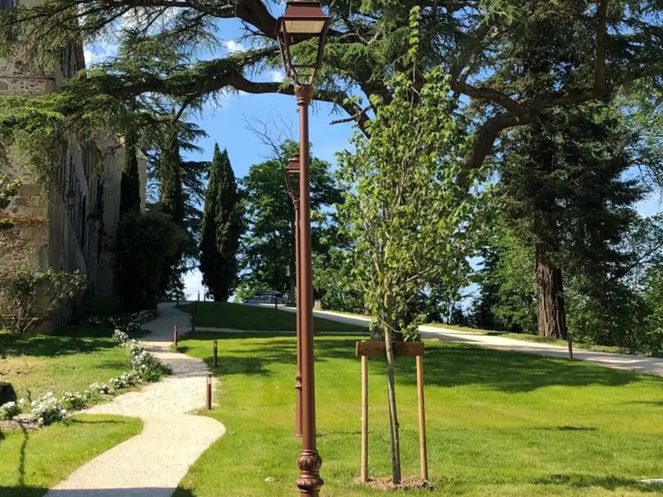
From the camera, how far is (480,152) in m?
22.2

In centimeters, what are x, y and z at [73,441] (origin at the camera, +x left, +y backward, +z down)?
(350, -1199, 261)

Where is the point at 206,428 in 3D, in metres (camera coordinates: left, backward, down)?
(1.92, -13.68, 2.75)

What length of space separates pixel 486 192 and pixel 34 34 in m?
14.9

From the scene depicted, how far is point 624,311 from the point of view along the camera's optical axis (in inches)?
1271

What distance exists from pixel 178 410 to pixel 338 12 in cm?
955

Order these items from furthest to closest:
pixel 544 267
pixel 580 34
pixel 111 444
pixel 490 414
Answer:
pixel 544 267
pixel 580 34
pixel 490 414
pixel 111 444

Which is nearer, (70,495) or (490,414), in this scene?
(70,495)

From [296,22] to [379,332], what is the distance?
22.1 ft

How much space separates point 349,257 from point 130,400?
7.50 m

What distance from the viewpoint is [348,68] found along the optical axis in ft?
59.7

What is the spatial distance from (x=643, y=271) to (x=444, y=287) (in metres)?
28.2

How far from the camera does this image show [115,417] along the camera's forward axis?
14467 mm

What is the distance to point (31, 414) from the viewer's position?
46.2 ft

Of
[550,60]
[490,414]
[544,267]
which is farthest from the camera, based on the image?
[544,267]

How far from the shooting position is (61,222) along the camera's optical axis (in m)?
29.5

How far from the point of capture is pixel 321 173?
5149 centimetres

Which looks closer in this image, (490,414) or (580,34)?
(490,414)

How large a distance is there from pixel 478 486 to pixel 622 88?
15.0 metres

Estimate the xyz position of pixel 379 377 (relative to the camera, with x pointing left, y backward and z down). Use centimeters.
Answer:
(-101, -1963, 278)

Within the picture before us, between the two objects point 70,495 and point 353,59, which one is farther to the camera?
point 353,59

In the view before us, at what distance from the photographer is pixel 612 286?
31279mm

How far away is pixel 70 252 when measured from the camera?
3210 cm
